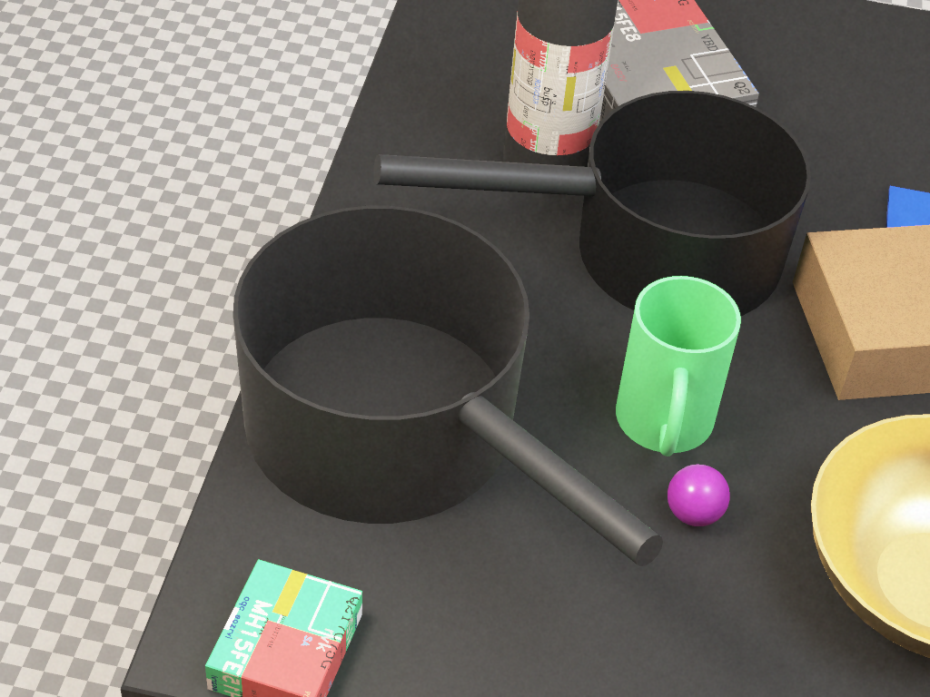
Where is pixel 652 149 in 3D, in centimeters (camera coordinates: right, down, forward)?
(15.4, -16.3, 137.6)

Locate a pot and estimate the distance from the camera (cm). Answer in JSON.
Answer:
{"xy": [395, 352], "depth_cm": 125.5}

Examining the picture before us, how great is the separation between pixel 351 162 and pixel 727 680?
1.816 ft

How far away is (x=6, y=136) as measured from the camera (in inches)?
97.08

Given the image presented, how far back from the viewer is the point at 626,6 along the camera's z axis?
150.2 centimetres

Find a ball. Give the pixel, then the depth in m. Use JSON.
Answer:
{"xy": [698, 495], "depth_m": 1.138}

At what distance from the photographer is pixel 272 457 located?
3.767 ft

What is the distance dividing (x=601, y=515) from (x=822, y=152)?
568 mm

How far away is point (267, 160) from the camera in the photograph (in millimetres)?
2464

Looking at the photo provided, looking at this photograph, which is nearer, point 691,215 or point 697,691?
point 697,691

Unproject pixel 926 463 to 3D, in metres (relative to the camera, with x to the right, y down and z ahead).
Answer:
(0.324, 0.081, 1.178)

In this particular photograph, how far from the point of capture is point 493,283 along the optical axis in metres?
1.196

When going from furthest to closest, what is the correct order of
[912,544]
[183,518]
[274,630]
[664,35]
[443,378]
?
[183,518] > [664,35] > [443,378] > [912,544] > [274,630]

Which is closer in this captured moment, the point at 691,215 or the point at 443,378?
the point at 443,378

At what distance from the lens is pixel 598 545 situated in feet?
3.778

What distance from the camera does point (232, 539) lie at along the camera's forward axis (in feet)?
3.731

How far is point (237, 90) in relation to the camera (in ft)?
8.424

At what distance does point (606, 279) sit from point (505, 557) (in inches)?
10.64

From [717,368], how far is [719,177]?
28.6cm
